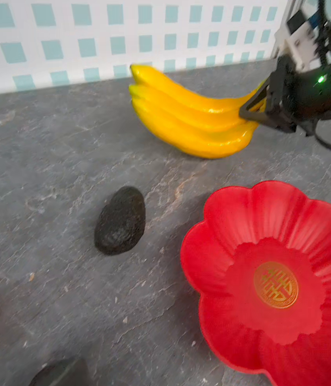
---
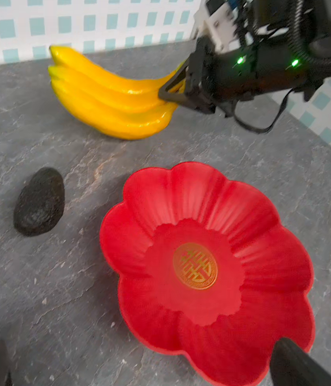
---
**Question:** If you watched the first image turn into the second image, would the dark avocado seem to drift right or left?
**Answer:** Left.

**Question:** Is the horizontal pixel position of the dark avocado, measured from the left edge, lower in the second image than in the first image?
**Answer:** Yes.

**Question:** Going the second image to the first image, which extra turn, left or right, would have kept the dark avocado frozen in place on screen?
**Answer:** Right.

